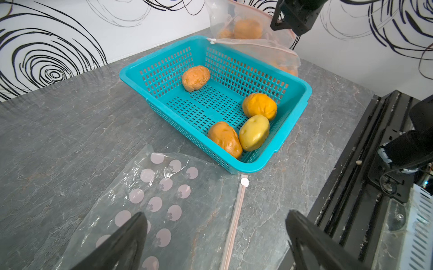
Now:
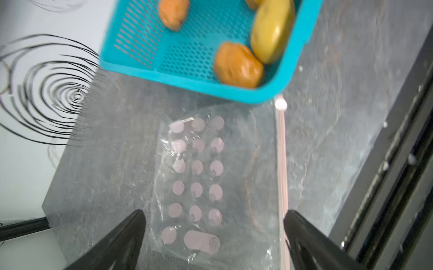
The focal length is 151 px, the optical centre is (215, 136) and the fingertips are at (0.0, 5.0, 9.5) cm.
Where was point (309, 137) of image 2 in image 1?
[257, 215]
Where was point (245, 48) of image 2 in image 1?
[235, 133]
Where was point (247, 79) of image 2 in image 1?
[230, 152]
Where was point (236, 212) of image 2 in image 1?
[176, 266]
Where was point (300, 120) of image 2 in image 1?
[253, 200]
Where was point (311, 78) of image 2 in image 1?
[267, 174]
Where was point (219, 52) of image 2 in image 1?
[218, 124]
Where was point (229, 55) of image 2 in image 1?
[225, 131]
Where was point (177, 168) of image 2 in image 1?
[132, 197]
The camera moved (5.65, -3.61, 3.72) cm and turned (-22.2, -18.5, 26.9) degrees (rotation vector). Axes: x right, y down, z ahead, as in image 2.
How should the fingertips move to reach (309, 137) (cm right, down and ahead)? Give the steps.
Same point in image 1: (257, 215)
Lens distortion: small, but non-square pixels can throw off triangulation
Depth by eye ~ 21.2 cm
Right of the camera = (x - centre x) * depth / focal length = (309 - 215) * 21.2 / 151 = 13.2 cm
Down from the camera = (y - centre y) * depth / focal length = (137 - 136) * 21.2 / 151 = 0.1 cm
From the fingertips = (right, down, depth) - fingertips = (13.2, 0.1, 21.2) - (0.0, 5.0, 9.5) = (13.2, -4.9, 11.7) cm
Between the fingers? no
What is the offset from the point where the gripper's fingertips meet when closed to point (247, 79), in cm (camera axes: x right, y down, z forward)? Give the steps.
Same point in image 1: (230, 152)
Lens distortion: small
Corrected for the turn = (230, 152) rotated by (22.2, 18.5, -26.9) degrees = (275, 70)
Shift in x = 275 - 247 = 28 px
Pixels from centre = 275 - 215 = 60 px
Depth = (focal length * move right - pixels from centre * move ahead) / shift = (151 * 5.65 - 60 * 3.72) / 28 = (853.15 - 223.2) / 28 = 629.95 / 28 = 22.5 cm
Right of the camera ~ 4.8 cm
Down from the camera ~ -8.0 cm
From the fingertips = (right, down, depth) - fingertips = (4.8, -8.0, 22.5) - (0.0, 5.0, 9.5) = (4.8, -13.0, 13.0) cm
Between the fingers? no
